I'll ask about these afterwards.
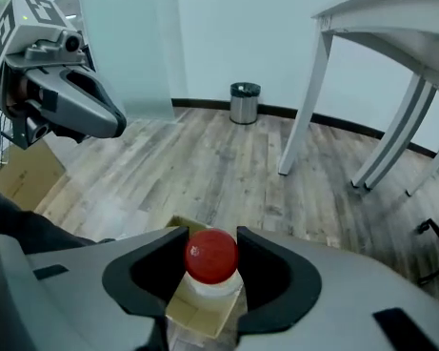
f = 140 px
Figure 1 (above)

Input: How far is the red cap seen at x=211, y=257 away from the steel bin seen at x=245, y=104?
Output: 1099 mm.
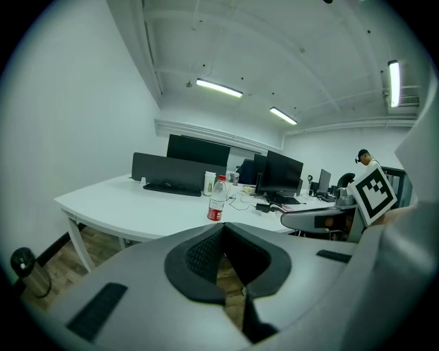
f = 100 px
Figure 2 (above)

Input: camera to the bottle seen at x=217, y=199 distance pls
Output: 414 mm.
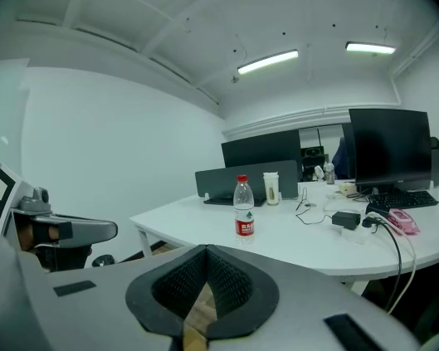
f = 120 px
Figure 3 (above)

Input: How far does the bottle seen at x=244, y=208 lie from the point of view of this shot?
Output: 370 mm.
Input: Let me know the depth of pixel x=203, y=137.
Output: 2691 mm.
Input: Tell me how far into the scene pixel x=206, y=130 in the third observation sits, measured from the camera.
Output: 2852 mm.
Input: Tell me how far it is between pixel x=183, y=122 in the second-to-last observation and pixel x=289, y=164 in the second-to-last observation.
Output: 3313 mm.
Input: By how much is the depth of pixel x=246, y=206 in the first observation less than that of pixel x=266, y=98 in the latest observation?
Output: 2361 mm.
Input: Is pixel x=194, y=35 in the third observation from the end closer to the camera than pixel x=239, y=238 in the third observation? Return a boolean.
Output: False
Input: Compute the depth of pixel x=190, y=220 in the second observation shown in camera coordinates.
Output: 457 mm.
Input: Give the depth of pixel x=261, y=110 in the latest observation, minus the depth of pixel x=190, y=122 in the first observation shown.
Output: 1986 mm.
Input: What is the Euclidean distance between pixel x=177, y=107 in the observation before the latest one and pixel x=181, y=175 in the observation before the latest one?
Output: 3313 mm.
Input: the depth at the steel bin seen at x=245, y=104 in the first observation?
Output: 1000 mm.
